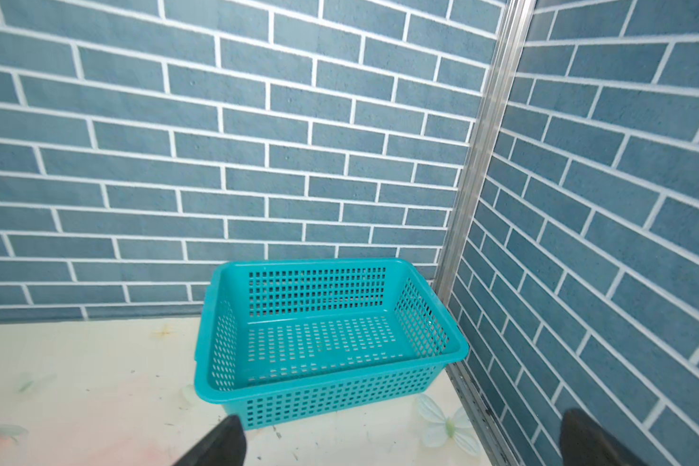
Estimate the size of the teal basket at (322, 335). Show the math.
Real span ~ 35.6 cm
Edges: (196, 346), (464, 338)
Span in the image = sqrt((464 - 196)**2 + (346 - 338)**2) = 268 px
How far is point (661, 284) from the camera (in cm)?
30.5
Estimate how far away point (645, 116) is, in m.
0.322
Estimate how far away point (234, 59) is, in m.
0.434
